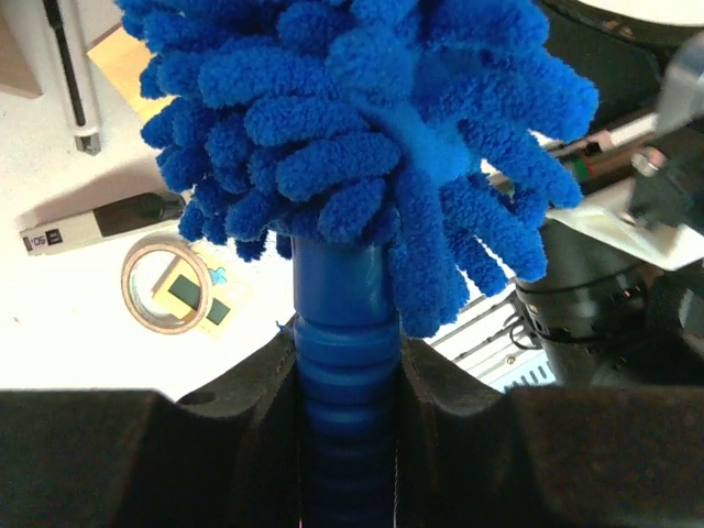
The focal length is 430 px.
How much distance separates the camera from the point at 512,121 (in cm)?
7.6

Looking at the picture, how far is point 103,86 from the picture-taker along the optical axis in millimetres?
392

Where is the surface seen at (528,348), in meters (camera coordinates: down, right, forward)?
(0.093, 0.194, 0.473)

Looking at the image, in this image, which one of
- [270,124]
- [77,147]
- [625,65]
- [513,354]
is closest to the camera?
[270,124]

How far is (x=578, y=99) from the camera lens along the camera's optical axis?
72 mm

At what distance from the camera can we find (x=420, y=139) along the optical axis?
7.8 cm

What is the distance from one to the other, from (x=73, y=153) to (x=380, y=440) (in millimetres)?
430

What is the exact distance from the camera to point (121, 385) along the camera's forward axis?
0.453 m

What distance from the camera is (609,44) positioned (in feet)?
0.621

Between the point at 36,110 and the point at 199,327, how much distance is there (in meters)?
0.249

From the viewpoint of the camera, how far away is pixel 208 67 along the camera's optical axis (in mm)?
71

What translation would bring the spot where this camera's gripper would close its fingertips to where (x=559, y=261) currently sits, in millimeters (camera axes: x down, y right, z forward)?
(-19, 85, 23)

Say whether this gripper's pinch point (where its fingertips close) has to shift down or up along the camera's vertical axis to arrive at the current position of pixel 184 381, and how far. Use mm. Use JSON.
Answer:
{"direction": "down", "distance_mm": 107}

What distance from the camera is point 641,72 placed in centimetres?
18.3

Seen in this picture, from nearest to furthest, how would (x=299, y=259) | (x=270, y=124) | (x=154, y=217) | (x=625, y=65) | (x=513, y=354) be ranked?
(x=270, y=124) → (x=299, y=259) → (x=625, y=65) → (x=154, y=217) → (x=513, y=354)

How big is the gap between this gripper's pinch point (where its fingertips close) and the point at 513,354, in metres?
0.383

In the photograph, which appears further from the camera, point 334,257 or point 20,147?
point 20,147

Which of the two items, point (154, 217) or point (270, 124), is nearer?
point (270, 124)

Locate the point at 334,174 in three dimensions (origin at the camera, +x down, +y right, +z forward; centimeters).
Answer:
(-1.5, -0.3, 7.5)

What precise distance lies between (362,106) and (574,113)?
0.118 ft

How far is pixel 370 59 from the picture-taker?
0.224 ft

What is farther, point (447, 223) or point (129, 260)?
point (129, 260)

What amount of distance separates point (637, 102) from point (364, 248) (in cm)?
17.7

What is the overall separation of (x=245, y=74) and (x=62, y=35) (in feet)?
1.363

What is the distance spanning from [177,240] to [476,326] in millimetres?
323

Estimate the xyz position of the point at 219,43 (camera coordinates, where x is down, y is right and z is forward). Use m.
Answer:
(-0.041, -0.025, 0.080)

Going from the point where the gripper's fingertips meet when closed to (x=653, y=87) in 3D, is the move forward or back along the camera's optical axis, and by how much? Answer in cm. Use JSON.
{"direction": "forward", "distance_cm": 3.3}
